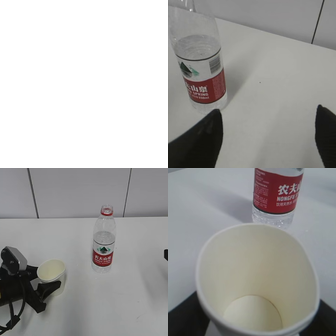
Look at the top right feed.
How far is the bottle at pixel 200,65 displaced sideways from the gripper fingers? Give it in centimeters. Positive means left.

9.2

Would the hand remain short of the bottle at pixel 200,65 following a 30 cm forward move along its axis?

No.

